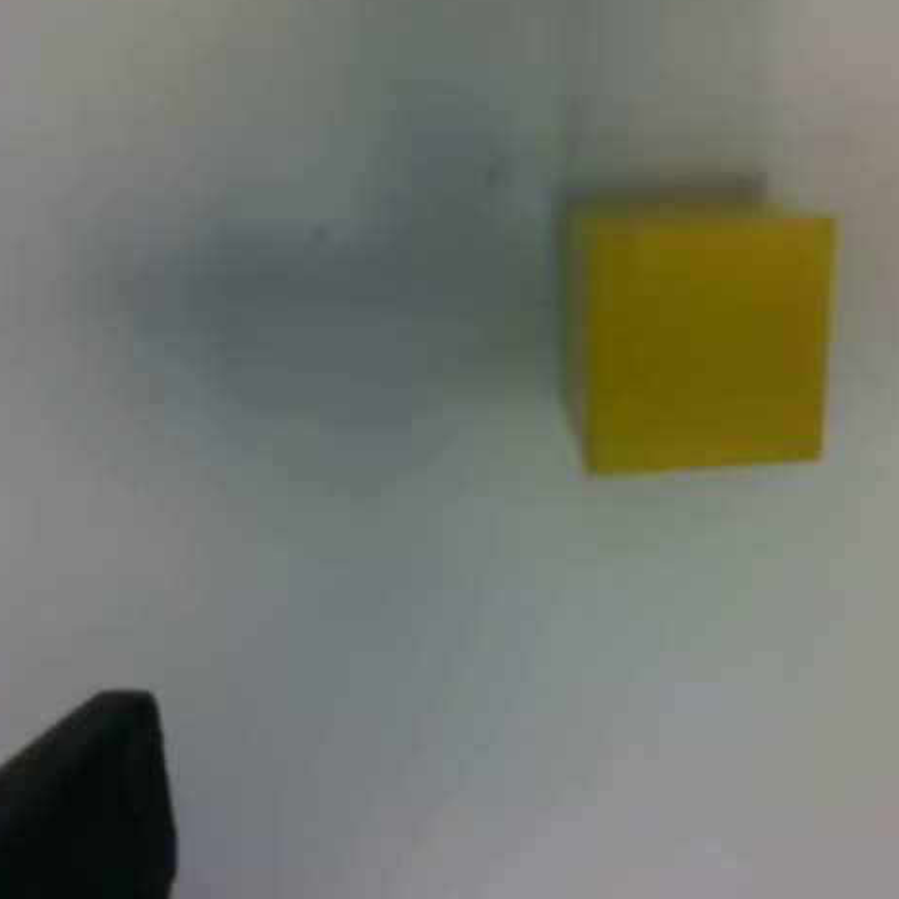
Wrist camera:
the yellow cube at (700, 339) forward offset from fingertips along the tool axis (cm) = 7.7
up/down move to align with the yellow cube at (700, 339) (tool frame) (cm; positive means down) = -1.8
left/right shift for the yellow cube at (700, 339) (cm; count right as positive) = 2.2
